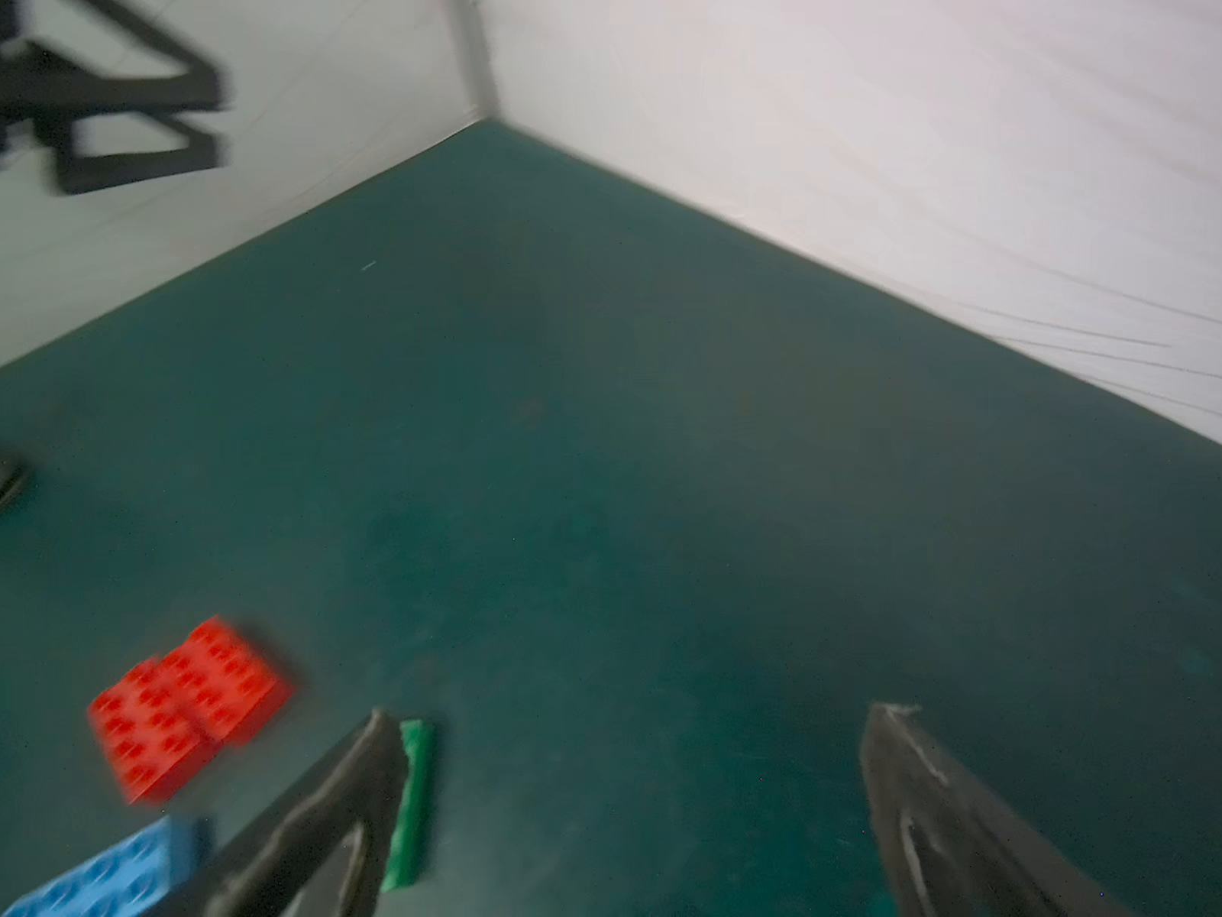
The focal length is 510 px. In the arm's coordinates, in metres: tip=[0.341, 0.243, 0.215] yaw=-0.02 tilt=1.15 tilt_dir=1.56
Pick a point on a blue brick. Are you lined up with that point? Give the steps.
Blue brick: pixel (123, 880)
Spot straight below the gripper: (624, 849)
Error right in the image ≈ -0.236 m
Error up in the image ≈ -0.015 m
Image right, in the arm's axes = (cos(yaw), sin(yaw)) = (cos(-0.02), sin(-0.02)) = (1.000, -0.020)
Image up, in the arm's axes = (-sin(yaw), cos(yaw)) = (0.020, 1.000)
Move = error right · image right + error up · image up = -0.236 · (1.000, -0.020) + (-0.015) · (0.020, 1.000) = (-0.236, -0.010) m
Target = tip + move = (0.341, 0.243) + (-0.236, -0.010) = (0.105, 0.233) m
Length of the move = √((-0.236)² + (-0.010)²) = 0.236 m
Lined up (within 0.02 m)? 0.236 ≥ 0.02, so no
